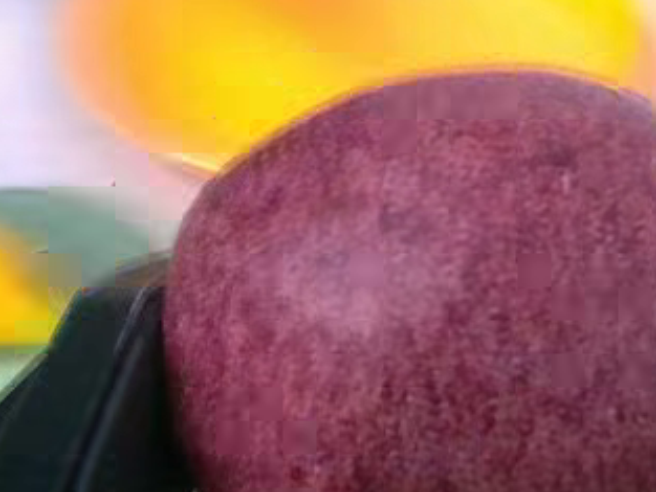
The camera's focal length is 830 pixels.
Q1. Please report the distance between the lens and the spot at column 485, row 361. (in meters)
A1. The spot at column 485, row 361 sits about 0.065 m away.

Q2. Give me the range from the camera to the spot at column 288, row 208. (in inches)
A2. Approximately 2.9 in.

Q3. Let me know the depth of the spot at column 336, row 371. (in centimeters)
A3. Somewhere near 6.6 cm.

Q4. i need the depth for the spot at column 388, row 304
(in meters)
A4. Approximately 0.066 m.

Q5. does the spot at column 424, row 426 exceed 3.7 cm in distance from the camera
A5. yes

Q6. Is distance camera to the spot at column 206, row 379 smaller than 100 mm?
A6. yes

